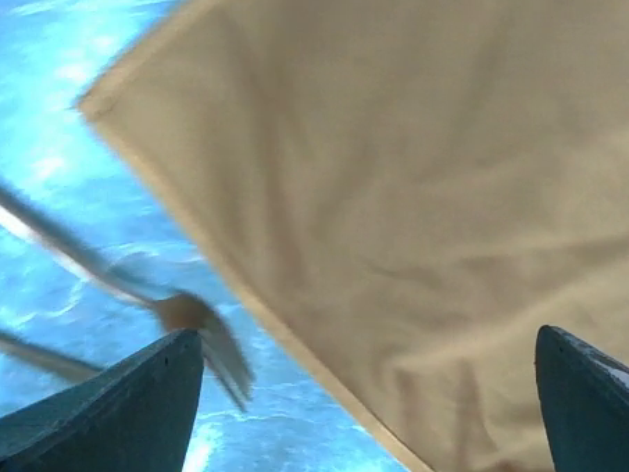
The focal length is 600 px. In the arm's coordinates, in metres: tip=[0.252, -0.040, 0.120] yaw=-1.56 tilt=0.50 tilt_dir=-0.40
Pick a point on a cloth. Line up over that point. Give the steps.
Cloth: pixel (475, 135)
Spot straight below the gripper: (309, 203)
Offset right in the picture ~ 0.071 m
Offset up in the picture ~ 0.025 m
Picture right, in the arm's axes = (cos(yaw), sin(yaw)) = (cos(-1.56), sin(-1.56)) = (0.011, -1.000)
Picture up, in the arm's axes = (-sin(yaw), cos(yaw)) = (1.000, 0.011)
Move = offset right * picture right + offset up * picture up = 0.071 * (0.011, -1.000) + 0.025 * (1.000, 0.011) = (0.026, -0.071) m
Target = tip + move = (0.252, -0.040) + (0.026, -0.071) = (0.278, -0.111) m
Distance to move = sqrt(0.026**2 + (-0.071)**2) = 0.076 m
Lined up already (within 0.02 m)? 0.076 >= 0.02, so no
